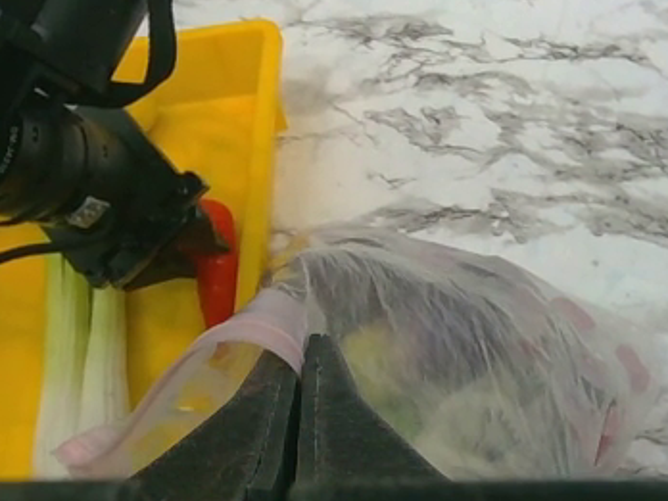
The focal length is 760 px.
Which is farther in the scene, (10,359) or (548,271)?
(10,359)

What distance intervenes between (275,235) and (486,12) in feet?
0.817

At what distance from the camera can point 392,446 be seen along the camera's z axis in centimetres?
9.1

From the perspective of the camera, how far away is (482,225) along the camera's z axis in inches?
19.00

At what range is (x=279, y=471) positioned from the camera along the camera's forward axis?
0.087 m

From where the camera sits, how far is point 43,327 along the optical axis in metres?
0.500

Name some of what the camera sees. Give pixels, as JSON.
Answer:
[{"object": "zip-top bag", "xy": [486, 348]}]

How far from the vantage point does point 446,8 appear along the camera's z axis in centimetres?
60.0

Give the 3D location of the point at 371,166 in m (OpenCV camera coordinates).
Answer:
(0.026, -0.059, 0.526)

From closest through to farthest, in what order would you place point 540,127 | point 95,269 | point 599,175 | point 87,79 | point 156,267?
point 87,79 → point 95,269 → point 156,267 → point 599,175 → point 540,127

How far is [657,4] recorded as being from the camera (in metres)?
0.558

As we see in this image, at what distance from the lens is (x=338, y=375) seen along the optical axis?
0.122m

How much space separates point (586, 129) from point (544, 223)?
0.082 metres

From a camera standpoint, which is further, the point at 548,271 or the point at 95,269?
the point at 548,271

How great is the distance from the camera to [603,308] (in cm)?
43.6

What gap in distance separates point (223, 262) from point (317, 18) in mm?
261

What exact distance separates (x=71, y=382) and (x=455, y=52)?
0.359m

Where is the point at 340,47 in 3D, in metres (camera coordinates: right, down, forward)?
(0.006, -0.161, 0.599)
